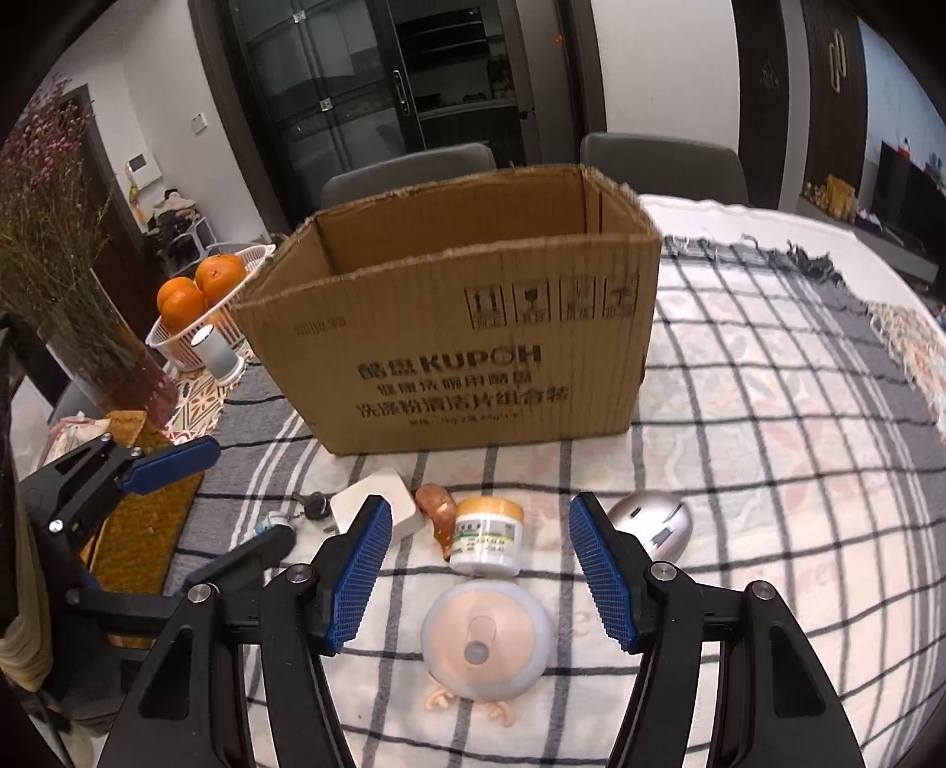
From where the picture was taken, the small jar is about 7.2 in away.
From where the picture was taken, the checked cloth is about 7.7 in away.
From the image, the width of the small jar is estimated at 1.5 in.
